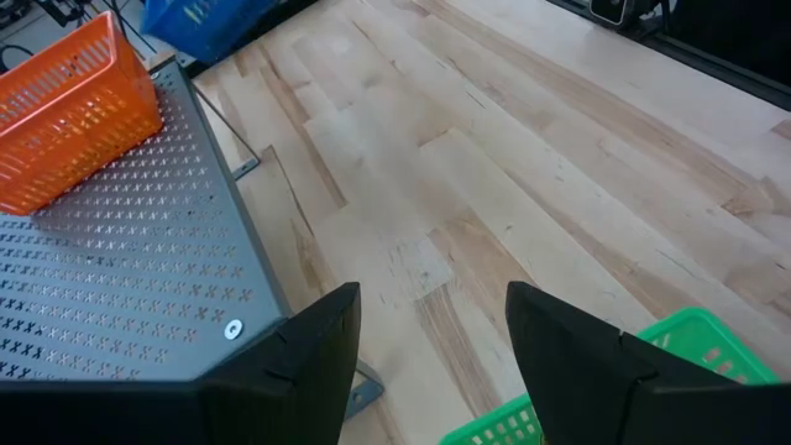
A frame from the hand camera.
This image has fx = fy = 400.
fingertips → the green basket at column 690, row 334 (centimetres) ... 17
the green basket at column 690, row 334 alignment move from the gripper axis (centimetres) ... right by 14, down by 7
